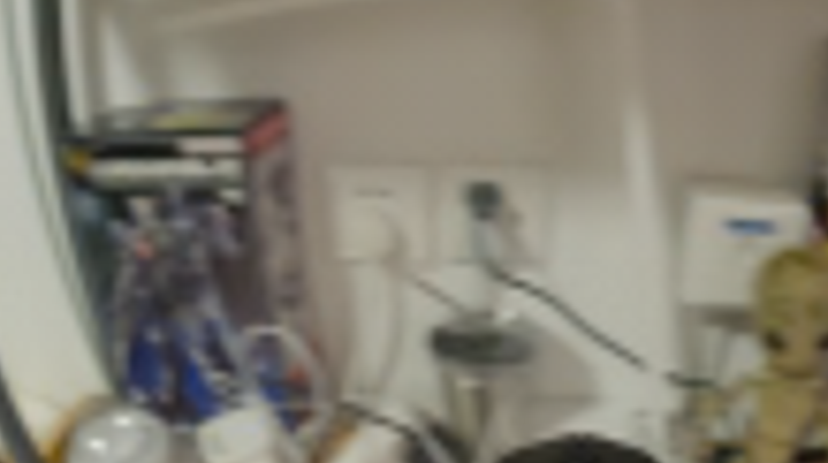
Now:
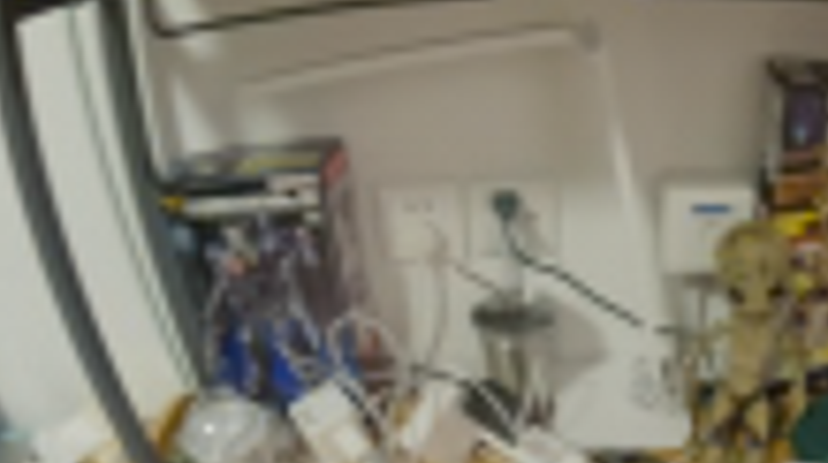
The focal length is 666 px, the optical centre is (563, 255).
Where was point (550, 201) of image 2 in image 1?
[542, 199]
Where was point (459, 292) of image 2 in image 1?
[416, 307]
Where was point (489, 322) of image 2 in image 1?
[450, 349]
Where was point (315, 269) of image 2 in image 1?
[234, 261]
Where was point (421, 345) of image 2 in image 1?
[368, 369]
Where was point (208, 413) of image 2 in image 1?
[99, 426]
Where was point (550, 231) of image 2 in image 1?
[538, 239]
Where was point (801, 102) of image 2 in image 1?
out of view
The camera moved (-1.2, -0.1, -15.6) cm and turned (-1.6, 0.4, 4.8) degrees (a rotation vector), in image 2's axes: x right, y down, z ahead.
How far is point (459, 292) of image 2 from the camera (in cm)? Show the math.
In image 1: (416, 307)
Lens distortion: small
Corrected for the turn = (416, 307) rotated by (1.6, -0.4, -4.8) degrees = (416, 301)
Shift in x = 416 - 459 = -43 px
Pixels from centre = 416 - 563 = -147 px
Depth = (focal length · move right - pixels from centre · move ahead) / shift = (666 · (-1.2) - (-147) · (-15.6)) / (-43) = (-799.2 - 2293.2) / (-43) = -3092.4 / (-43) = 71.9 cm
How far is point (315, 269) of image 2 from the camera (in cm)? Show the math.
In image 1: (234, 261)
Lens distortion: too large to triangulate
Estimated depth ≈ 62.0 cm
